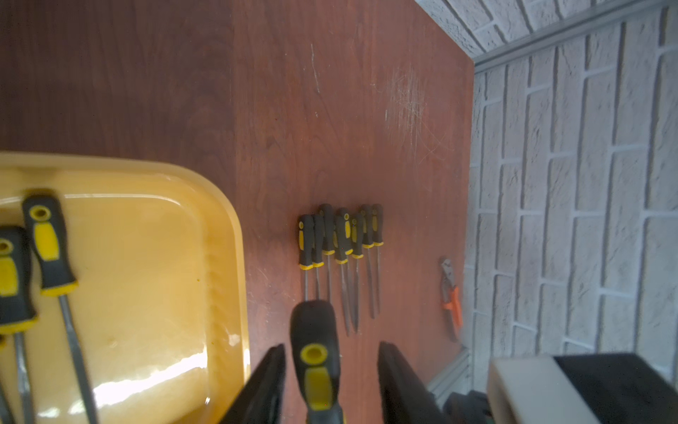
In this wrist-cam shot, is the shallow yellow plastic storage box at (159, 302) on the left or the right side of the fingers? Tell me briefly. left
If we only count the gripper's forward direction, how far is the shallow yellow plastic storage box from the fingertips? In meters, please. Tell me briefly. 0.09 m forward.
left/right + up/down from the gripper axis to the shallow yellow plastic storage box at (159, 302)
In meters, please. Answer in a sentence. It's 0.15 m left and 0.06 m down in the gripper's frame.
